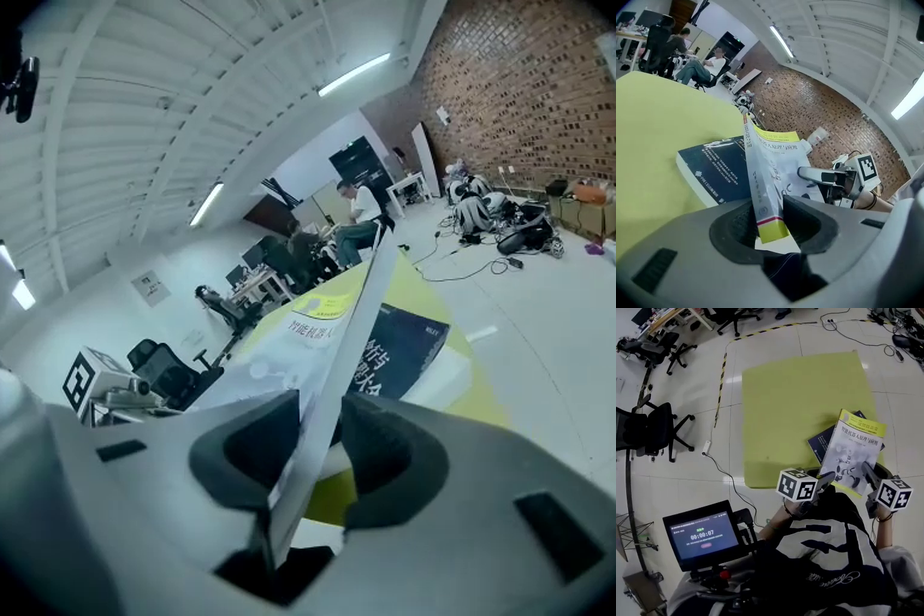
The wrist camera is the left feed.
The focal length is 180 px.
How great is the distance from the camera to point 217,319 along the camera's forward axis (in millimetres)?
3665

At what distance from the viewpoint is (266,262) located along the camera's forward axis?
225.8cm

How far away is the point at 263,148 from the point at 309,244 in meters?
2.44

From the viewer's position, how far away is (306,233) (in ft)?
7.25

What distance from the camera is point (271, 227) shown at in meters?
4.96

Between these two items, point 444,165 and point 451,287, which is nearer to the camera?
point 451,287

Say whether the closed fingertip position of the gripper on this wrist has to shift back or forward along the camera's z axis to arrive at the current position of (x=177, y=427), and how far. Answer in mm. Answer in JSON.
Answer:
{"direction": "back", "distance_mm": 54}

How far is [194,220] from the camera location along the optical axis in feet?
10.63

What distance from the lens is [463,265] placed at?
130.6 cm

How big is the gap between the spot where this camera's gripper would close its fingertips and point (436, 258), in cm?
213.2

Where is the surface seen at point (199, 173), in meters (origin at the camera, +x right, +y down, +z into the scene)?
(-1.946, -2.371, 2.561)

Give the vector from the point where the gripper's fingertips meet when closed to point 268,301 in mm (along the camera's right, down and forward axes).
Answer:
(-899, -203, 4045)

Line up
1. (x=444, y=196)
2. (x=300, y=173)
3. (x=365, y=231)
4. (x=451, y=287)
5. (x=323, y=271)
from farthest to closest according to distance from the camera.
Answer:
(x=300, y=173), (x=444, y=196), (x=323, y=271), (x=365, y=231), (x=451, y=287)

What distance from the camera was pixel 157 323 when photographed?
8.884ft

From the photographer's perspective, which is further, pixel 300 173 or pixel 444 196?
pixel 300 173

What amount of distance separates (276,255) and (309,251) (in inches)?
16.95

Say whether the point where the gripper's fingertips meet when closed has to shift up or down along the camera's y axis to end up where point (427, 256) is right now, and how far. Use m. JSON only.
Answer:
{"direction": "up", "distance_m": 0.635}

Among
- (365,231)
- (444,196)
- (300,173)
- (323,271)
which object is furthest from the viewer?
(300,173)

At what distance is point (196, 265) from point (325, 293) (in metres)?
4.13

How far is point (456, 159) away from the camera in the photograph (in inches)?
84.99

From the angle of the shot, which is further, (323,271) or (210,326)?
(210,326)

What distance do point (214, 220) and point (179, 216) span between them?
995mm

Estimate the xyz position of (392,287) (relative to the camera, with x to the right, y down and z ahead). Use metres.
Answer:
(0.171, -0.043, 0.345)

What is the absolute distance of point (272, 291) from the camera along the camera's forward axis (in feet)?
13.38

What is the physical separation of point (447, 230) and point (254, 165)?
144.25 inches

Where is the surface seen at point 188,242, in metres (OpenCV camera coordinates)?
(-2.781, -1.502, 3.699)

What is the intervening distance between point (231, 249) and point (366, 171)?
13.550ft
